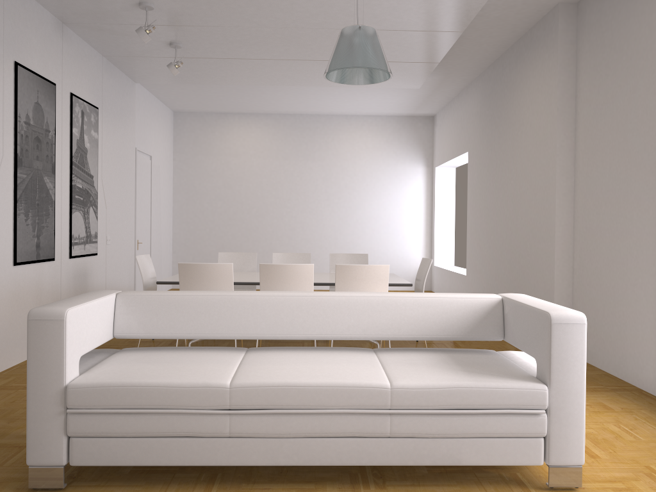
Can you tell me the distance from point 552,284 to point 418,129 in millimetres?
6271

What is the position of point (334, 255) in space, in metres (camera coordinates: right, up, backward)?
(0.08, -0.26, -6.99)

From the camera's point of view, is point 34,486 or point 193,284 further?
point 193,284

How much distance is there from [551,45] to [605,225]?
6.59 ft

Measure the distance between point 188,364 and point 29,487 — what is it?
2.90 feet

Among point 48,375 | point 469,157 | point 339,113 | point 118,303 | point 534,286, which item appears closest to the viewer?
point 48,375

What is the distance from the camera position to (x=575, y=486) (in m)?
2.70

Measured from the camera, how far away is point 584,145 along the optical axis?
545 centimetres

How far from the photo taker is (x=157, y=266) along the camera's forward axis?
10190 mm

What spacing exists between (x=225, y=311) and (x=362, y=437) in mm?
1079

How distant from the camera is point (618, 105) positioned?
4851 mm

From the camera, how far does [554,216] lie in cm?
568

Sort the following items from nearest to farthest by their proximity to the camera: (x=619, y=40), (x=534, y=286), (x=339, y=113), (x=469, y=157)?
(x=619, y=40), (x=534, y=286), (x=469, y=157), (x=339, y=113)

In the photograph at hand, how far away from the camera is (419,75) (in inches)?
304

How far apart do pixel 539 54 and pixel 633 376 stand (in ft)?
11.3

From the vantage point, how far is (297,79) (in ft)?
26.2

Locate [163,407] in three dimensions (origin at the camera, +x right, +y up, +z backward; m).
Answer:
(-0.76, -0.80, -2.62)

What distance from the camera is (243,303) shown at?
10.7ft

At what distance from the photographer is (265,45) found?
6500 mm

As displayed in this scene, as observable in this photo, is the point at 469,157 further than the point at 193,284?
Yes

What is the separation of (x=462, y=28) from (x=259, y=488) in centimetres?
493

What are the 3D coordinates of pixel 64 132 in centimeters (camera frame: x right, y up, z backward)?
(-276, 106, -594)

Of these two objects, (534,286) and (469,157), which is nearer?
(534,286)
